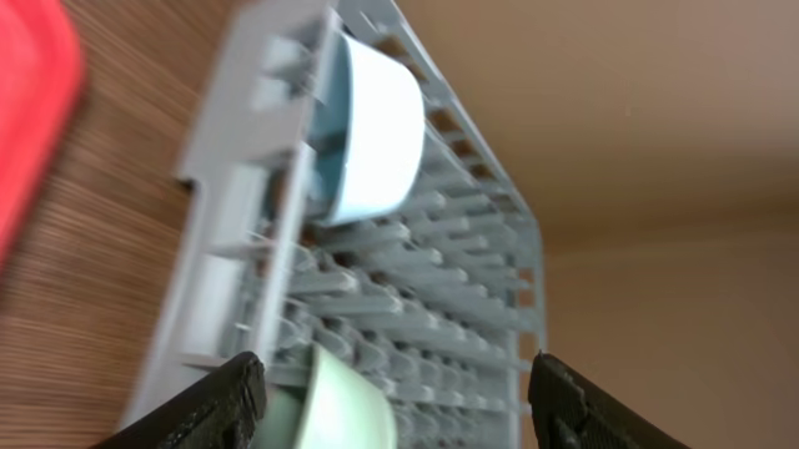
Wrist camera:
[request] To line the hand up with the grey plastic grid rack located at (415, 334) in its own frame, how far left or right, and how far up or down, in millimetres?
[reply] 17 mm to the right; 187 mm down
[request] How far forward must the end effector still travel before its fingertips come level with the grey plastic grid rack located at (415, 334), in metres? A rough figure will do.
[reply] 0.24 m
